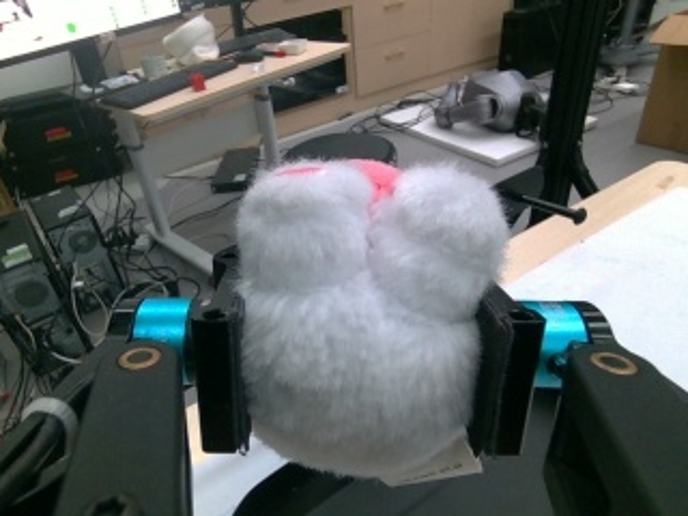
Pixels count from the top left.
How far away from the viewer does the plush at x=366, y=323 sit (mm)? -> 75 mm
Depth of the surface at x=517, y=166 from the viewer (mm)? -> 2101 mm
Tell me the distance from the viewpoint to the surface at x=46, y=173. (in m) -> 2.20 m
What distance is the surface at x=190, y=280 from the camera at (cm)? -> 159 cm
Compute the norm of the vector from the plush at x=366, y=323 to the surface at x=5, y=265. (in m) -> 1.36 m
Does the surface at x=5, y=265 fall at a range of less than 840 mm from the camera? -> No
